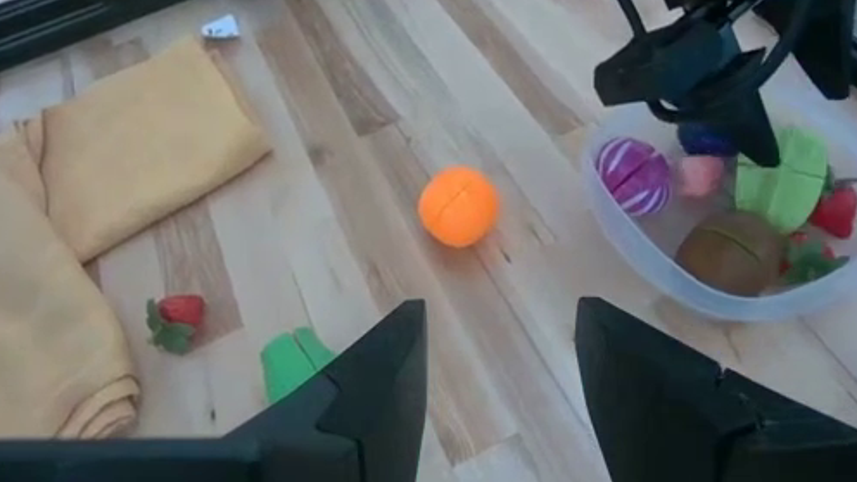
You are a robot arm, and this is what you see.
(1) which is tinier in reality, the smooth orange toy fruit at (460, 204) or the strawberry at (177, 313)?
Solution: strawberry
(2) right or left: where does the strawberry at (177, 313) have to go to get to the smooth orange toy fruit at (460, 204)?
Solution: right
(3) To be placed on the smooth orange toy fruit at (460, 204), does the strawberry at (177, 313) have to go down or up in the frame?
Solution: up
